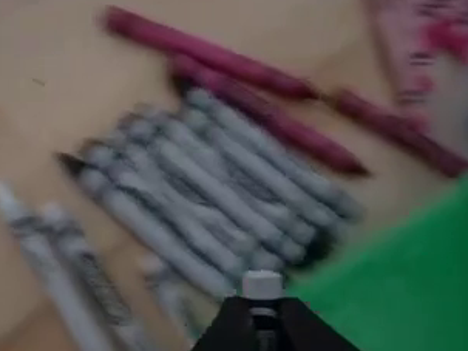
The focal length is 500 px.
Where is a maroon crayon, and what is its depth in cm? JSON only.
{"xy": [189, 71], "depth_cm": 19.3}
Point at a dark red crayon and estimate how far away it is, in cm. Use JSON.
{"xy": [130, 25], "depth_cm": 19.2}
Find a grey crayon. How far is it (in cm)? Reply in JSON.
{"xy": [68, 238], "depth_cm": 17.4}
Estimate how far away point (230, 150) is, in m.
0.190
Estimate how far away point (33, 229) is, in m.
0.171
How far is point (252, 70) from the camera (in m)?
0.199
